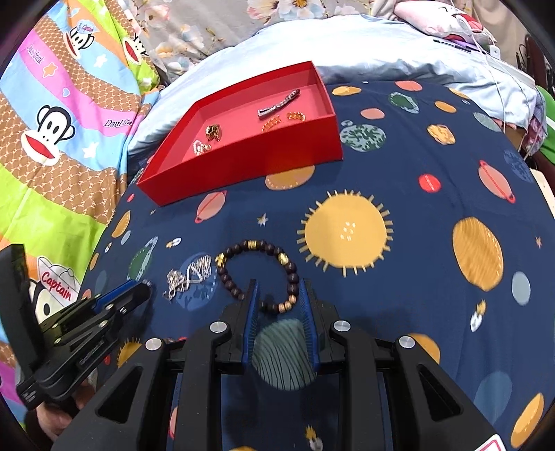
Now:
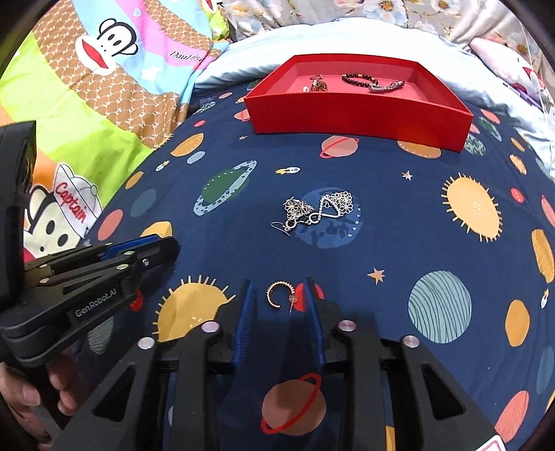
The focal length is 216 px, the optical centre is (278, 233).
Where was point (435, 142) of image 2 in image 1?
[309, 160]
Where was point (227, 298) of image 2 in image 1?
hidden
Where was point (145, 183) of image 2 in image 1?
[100, 264]
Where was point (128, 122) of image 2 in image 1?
[81, 205]
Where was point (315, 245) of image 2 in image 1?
[186, 308]
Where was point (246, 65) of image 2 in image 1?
[162, 121]
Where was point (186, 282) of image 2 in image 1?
[127, 341]
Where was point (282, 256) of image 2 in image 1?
[169, 319]
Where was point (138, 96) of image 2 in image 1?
[84, 177]
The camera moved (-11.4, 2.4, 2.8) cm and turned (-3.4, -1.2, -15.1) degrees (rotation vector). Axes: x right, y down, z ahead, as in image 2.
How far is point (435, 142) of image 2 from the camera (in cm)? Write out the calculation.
In image 1: (309, 160)
Lens distortion: too large to triangulate
Estimated depth ≈ 16.4 cm
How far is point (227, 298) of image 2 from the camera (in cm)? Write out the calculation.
In image 1: hidden, so can't triangulate
Estimated depth ≈ 13.4 cm
